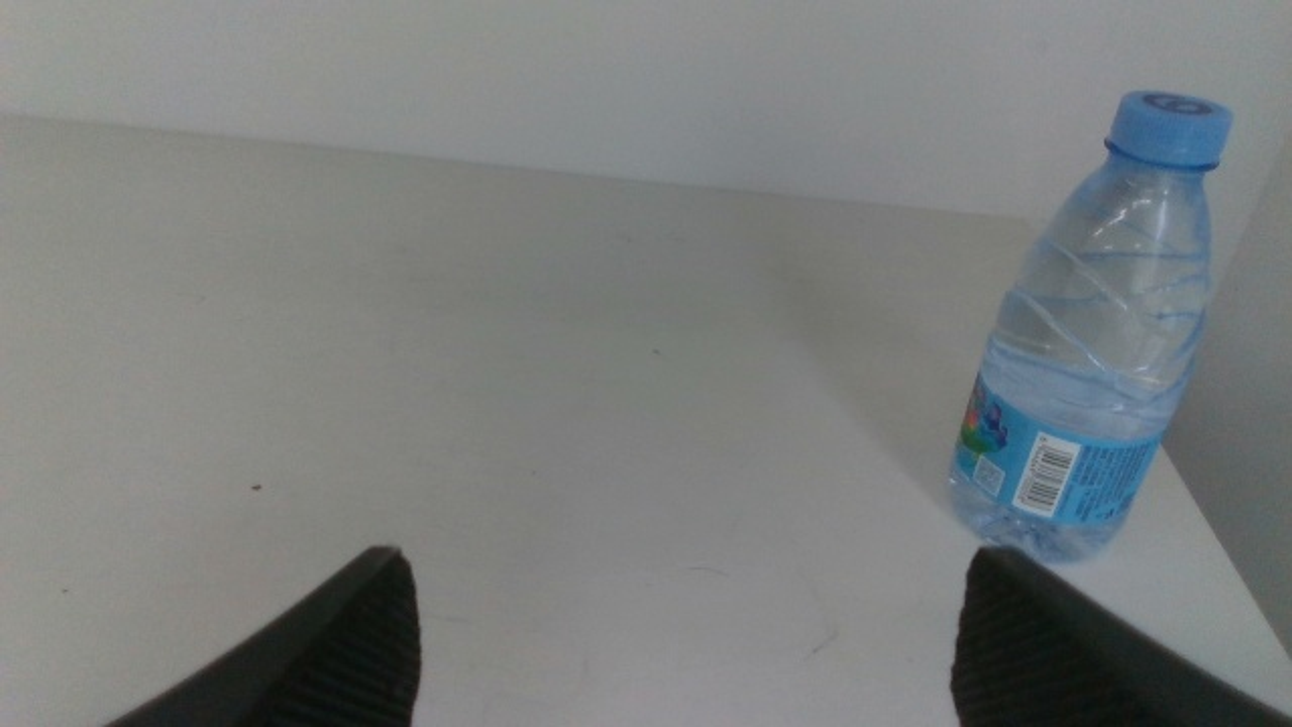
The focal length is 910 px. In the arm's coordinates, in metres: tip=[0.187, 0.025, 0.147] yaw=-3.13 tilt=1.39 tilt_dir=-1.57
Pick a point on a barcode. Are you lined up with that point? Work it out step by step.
Barcode: pixel (1052, 457)
Spot straight below the gripper: below the picture
Error right in the picture ≈ 0.139 m
Error up in the picture ≈ 0.168 m
Picture right, in the arm's axes = (cos(yaw), sin(yaw)) = (cos(-3.13), sin(-3.13)) = (-1.000, -0.012)
Picture up, in the arm's axes = (-sin(yaw), cos(yaw)) = (0.012, -1.000)
Move = error right * picture right + error up * picture up = 0.139 * (-1.000, -0.012) + 0.168 * (0.012, -1.000) = (-0.137, -0.170) m
New position = tip + move = (0.187, 0.025) + (-0.137, -0.170) = (0.050, -0.145) m
Length of the move = sqrt((-0.137)^2 + (-0.170)^2) = 0.218 m
Lined up (within 0.02 m)? 0.218 >= 0.02, so no
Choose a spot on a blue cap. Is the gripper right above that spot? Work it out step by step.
Blue cap: pixel (1167, 124)
Spot straight below the gripper: below the picture
Error right in the picture ≈ 0.143 m
Error up in the picture ≈ 0.179 m
Picture right, in the arm's axes = (cos(yaw), sin(yaw)) = (cos(-3.13), sin(-3.13)) = (-1.000, -0.012)
Picture up, in the arm's axes = (-sin(yaw), cos(yaw)) = (0.012, -1.000)
Move = error right * picture right + error up * picture up = 0.143 * (-1.000, -0.012) + 0.179 * (0.012, -1.000) = (-0.141, -0.181) m
New position = tip + move = (0.187, 0.025) + (-0.141, -0.181) = (0.046, -0.156) m
Length of the move = sqrt((-0.141)^2 + (-0.181)^2) = 0.229 m
Lined up (within 0.02 m)? 0.229 >= 0.02, so no
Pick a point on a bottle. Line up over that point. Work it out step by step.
Bottle: pixel (1087, 360)
Spot straight below the gripper: below the picture
Error right in the picture ≈ 0.140 m
Error up in the picture ≈ 0.172 m
Picture right, in the arm's axes = (cos(yaw), sin(yaw)) = (cos(-3.13), sin(-3.13)) = (-1.000, -0.012)
Picture up, in the arm's axes = (-sin(yaw), cos(yaw)) = (0.012, -1.000)
Move = error right * picture right + error up * picture up = 0.140 * (-1.000, -0.012) + 0.172 * (0.012, -1.000) = (-0.138, -0.174) m
New position = tip + move = (0.187, 0.025) + (-0.138, -0.174) = (0.049, -0.149) m
Length of the move = sqrt((-0.138)^2 + (-0.174)^2) = 0.222 m
Already lined up (within 0.02 m)? 0.222 >= 0.02, so no
